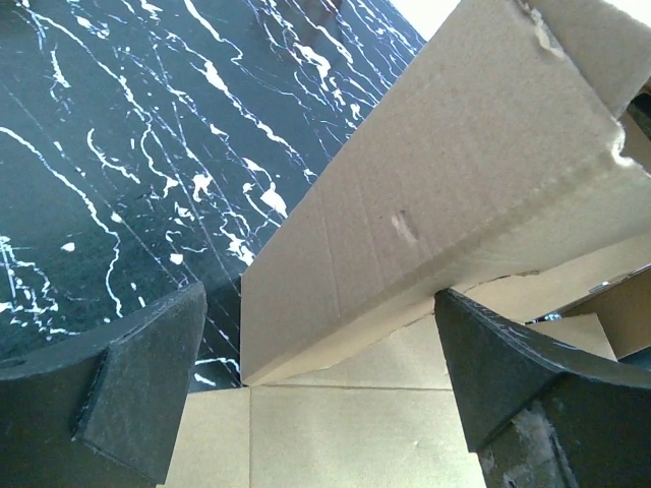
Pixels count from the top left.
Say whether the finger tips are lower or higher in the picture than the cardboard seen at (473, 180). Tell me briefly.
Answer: In the picture, the finger tips appear lower than the cardboard seen at (473, 180).
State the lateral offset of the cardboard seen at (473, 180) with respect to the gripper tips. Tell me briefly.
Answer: Maybe 40 mm right.
